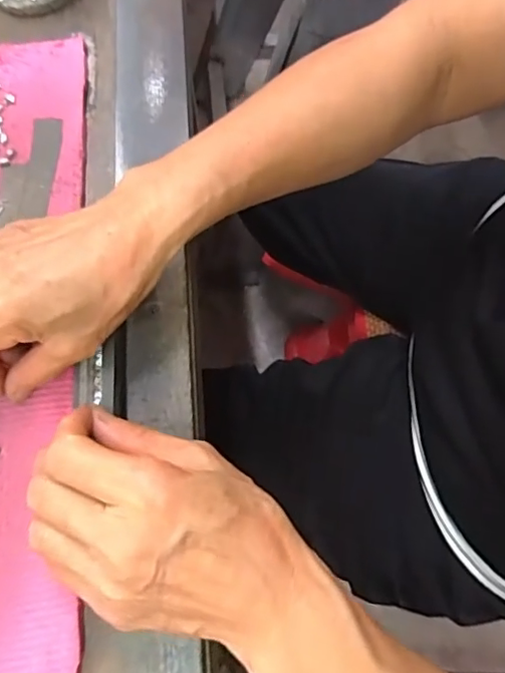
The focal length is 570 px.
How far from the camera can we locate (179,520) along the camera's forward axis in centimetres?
24.1

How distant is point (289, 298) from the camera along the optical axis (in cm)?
106.3

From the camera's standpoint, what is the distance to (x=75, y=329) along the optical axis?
268mm

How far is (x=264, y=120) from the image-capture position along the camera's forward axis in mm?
287

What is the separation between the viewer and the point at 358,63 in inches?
11.46

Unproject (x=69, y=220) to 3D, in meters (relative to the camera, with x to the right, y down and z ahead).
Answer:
(-0.089, -0.058, 0.269)

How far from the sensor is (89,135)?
37.0 cm

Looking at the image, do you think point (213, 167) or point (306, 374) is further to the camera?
point (306, 374)

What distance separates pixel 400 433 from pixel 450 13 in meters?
0.321

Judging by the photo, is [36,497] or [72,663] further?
[72,663]

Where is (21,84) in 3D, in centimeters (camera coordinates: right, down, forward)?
(-15.9, -17.3, 36.3)

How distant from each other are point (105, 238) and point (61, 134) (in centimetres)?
14.3

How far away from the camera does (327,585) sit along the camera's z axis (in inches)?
10.47

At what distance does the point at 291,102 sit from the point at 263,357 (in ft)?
2.591

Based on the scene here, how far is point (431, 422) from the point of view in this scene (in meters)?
0.452

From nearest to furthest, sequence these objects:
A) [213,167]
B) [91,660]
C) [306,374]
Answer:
[213,167] → [91,660] → [306,374]

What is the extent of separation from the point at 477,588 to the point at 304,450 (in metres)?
0.156

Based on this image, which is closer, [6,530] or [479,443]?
[6,530]

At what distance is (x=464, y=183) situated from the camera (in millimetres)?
519

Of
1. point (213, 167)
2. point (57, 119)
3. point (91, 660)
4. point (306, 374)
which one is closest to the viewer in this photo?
point (213, 167)

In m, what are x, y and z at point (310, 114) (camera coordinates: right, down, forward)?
(0.031, -0.120, 0.289)

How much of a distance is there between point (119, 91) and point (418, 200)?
305 millimetres

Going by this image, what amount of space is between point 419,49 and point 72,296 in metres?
0.220
